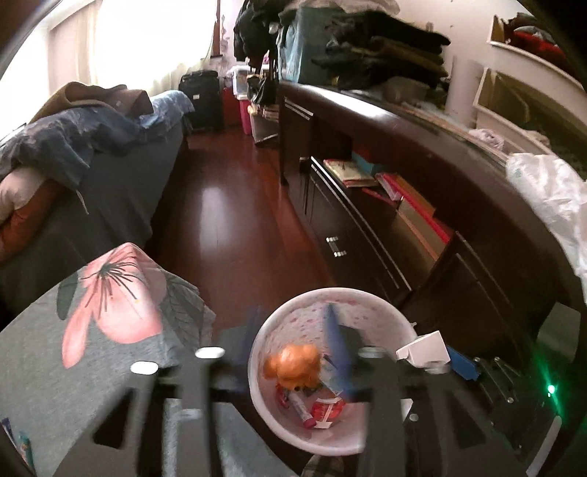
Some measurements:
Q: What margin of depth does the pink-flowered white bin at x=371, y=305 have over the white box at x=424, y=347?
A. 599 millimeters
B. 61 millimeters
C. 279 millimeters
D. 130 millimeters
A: D
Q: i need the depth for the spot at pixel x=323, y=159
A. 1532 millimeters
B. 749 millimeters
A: B
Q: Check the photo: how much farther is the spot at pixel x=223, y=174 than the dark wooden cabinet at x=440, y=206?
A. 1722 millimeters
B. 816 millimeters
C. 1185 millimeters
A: C
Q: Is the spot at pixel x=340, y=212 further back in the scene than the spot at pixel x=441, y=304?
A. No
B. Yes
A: B
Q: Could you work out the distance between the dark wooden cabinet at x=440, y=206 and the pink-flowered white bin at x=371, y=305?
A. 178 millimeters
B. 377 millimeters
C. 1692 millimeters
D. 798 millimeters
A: A
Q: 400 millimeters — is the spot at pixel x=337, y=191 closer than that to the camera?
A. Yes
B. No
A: B
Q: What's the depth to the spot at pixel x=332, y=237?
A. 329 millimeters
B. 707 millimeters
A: B
